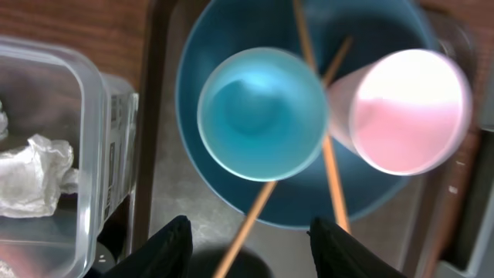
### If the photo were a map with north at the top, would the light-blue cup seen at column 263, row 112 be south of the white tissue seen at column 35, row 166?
no

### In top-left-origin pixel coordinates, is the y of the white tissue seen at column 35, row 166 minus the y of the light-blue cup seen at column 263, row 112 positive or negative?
positive

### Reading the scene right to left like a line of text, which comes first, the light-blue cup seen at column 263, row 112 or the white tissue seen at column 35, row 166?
the light-blue cup

